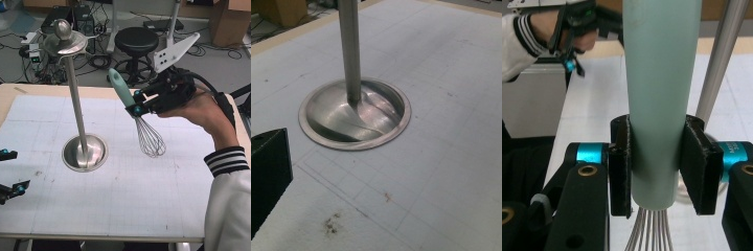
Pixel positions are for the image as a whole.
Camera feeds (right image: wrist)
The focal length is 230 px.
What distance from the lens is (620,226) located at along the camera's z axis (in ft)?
1.142

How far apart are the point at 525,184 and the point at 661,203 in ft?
1.680

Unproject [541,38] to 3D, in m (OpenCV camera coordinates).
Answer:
(-0.166, -0.168, 0.438)

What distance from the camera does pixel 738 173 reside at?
67 millimetres

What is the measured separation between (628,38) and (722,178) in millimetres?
59

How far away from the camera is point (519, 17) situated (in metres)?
0.434

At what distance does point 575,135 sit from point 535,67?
4.536 ft

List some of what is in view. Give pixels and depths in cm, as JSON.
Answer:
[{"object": "handle", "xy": [660, 105], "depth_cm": 8.3}]

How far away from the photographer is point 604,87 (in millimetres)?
532

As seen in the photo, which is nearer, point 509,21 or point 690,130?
point 690,130

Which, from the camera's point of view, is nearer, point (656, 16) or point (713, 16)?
point (656, 16)

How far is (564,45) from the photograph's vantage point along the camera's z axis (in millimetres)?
375

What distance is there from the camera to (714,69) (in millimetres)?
241

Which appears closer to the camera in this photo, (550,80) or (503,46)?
(503,46)

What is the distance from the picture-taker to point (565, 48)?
0.370 metres

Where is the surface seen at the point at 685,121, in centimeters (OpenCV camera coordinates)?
(2.5, -0.2, 9.6)

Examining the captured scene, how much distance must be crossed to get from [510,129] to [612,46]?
0.993 metres

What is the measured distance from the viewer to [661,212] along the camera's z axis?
121 millimetres
